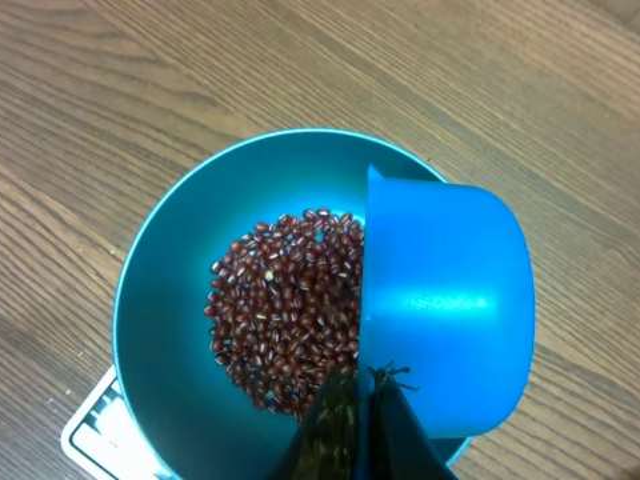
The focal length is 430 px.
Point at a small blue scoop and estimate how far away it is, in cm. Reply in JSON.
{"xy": [447, 322], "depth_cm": 10.5}
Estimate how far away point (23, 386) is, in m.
0.26
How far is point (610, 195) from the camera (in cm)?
32.4
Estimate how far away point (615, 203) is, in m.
0.32
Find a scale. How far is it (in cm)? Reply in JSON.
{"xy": [103, 444], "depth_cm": 24.4}
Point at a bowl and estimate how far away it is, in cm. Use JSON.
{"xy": [292, 171], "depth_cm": 22.4}
